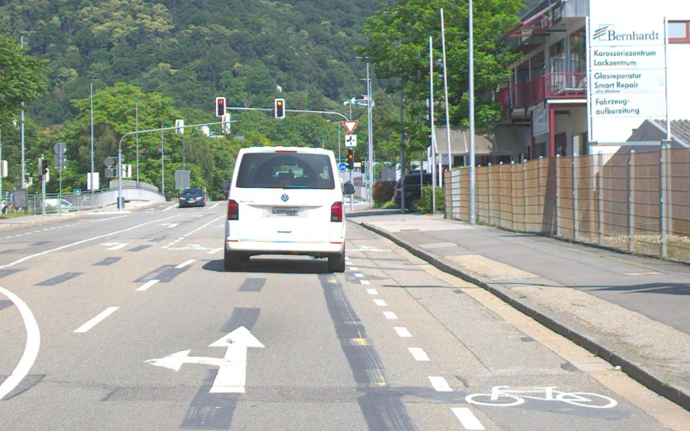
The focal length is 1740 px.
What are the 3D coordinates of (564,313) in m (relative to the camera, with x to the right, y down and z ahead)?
(2.43, 1.08, 19.33)

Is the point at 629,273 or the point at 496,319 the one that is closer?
the point at 496,319

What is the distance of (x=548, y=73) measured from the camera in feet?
261

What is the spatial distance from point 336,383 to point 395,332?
14.6 ft

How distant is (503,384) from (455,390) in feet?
1.89

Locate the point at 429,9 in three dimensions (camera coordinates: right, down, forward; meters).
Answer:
(3.49, -8.49, 71.87)

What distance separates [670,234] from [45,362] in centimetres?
1408

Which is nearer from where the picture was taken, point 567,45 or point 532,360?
point 532,360

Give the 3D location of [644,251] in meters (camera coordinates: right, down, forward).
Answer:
(4.92, 0.59, 28.61)

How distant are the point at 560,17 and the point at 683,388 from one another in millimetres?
57569

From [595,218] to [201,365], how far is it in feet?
63.7

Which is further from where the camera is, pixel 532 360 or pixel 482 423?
pixel 532 360

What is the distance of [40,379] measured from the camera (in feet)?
44.6

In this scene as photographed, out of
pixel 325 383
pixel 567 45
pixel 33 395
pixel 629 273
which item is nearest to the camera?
pixel 33 395

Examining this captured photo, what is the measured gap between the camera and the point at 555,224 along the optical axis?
37.9m

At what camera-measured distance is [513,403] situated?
1249cm

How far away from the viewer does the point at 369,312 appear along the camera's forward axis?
20.8 metres

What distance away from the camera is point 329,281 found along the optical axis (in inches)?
1081

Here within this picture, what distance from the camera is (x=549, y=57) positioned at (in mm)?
78049

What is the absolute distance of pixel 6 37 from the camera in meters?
71.9

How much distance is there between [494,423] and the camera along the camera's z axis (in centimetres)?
1143

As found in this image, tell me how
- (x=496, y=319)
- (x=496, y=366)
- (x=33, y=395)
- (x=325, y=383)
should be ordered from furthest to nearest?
(x=496, y=319) → (x=496, y=366) → (x=325, y=383) → (x=33, y=395)

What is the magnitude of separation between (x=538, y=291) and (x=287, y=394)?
10.3 metres
